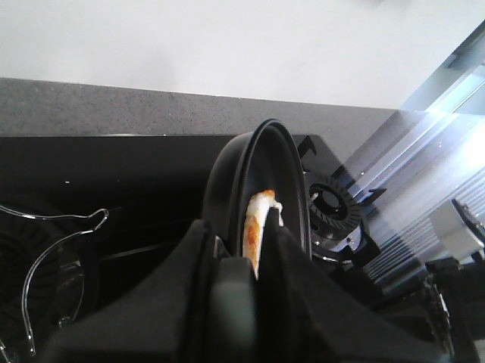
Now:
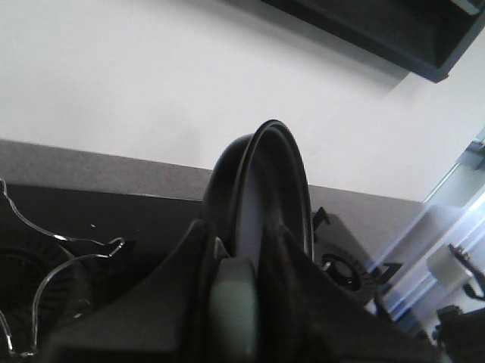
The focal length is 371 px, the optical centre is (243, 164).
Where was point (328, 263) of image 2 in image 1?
[316, 194]
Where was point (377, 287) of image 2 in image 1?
[361, 211]
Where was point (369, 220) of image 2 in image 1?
[349, 135]
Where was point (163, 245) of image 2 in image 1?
[147, 193]
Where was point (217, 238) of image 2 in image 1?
on the gripper
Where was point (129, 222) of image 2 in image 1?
[106, 171]
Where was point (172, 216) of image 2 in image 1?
[153, 157]
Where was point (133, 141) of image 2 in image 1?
[96, 68]
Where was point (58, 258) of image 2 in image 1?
[35, 234]
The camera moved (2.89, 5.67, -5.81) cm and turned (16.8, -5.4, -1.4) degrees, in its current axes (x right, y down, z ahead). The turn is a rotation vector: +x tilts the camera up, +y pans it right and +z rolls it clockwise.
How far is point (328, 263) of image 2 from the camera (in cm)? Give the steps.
Same point in image 1: (316, 194)
Lens distortion: small
With the camera's turn undone = (316, 194) rotated by (-16.8, 5.4, 1.4) degrees = (358, 314)
Disparity in y = 314 - 263 = 51 px
Pixels from centre = 314 - 164 = 150 px
Depth = (focal length · move down - pixels from centre · move ahead) / disparity = (371 · 5.67 - 150 · (-5.81)) / 51 = (2103.57 - (-871.5)) / 51 = 2975.07 / 51 = 58.3 cm
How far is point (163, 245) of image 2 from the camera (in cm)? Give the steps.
Same point in image 1: (147, 193)
Lens distortion: small
With the camera's turn undone = (147, 193) rotated by (-16.8, 5.4, 1.4) degrees = (176, 305)
Disparity in y = 305 - 245 = 60 px
Pixels from centre = 305 - 164 = 141 px
Depth = (focal length · move down - pixels from centre · move ahead) / disparity = (371 · 5.67 - 141 · (-5.81)) / 60 = (2103.57 - (-819.21)) / 60 = 2922.78 / 60 = 48.7 cm
